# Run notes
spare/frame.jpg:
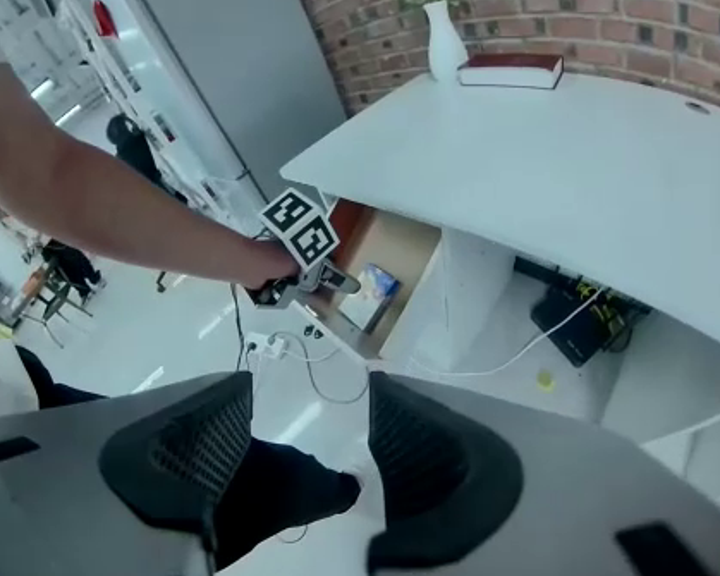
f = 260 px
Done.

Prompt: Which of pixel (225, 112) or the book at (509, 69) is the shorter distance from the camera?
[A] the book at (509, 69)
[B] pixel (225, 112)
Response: [A]

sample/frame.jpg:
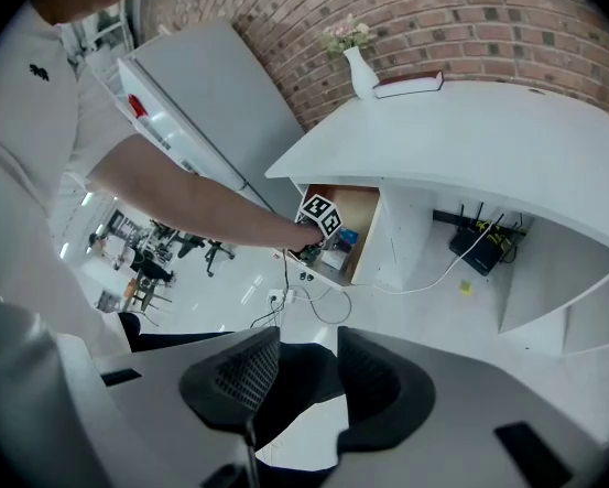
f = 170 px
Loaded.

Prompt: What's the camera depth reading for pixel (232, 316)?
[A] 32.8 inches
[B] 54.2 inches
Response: [B]

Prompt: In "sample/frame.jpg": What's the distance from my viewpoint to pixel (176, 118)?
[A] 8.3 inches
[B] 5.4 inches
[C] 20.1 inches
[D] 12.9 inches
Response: [C]

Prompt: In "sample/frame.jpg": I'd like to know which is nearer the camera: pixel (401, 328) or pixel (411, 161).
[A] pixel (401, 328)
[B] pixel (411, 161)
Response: [B]

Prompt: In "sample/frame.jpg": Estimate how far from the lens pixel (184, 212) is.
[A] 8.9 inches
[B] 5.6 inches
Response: [A]

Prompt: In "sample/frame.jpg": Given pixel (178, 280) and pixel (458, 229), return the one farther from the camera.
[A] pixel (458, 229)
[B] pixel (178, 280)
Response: [B]

